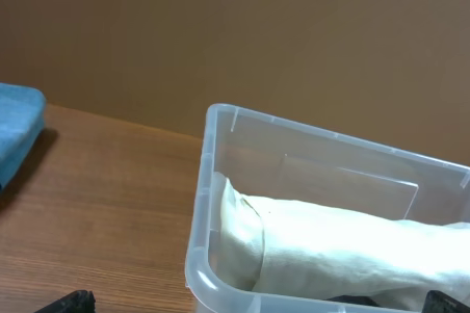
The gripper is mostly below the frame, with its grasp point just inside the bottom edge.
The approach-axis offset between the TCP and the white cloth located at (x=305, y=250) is 135 millimeters.
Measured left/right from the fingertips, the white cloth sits 32 millimeters right.
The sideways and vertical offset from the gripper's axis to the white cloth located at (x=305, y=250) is 32 millimeters right and 80 millimeters down.
